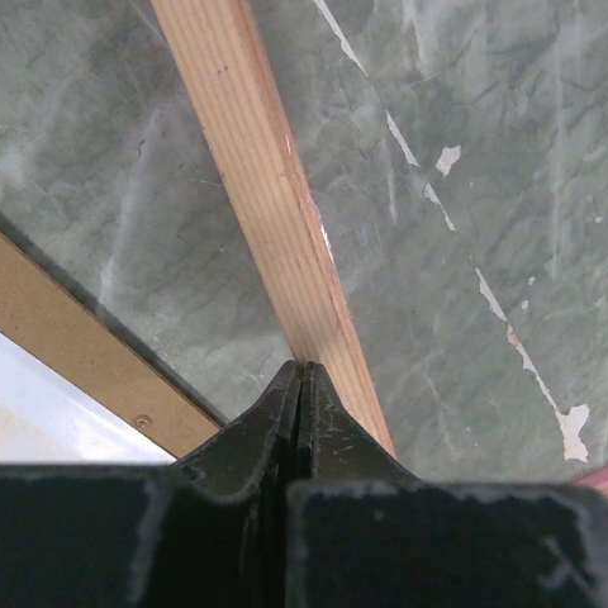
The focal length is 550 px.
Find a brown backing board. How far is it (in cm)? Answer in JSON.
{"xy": [208, 25], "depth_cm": 11.2}
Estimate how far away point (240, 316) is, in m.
0.160
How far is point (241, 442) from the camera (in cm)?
8.9
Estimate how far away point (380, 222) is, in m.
0.159
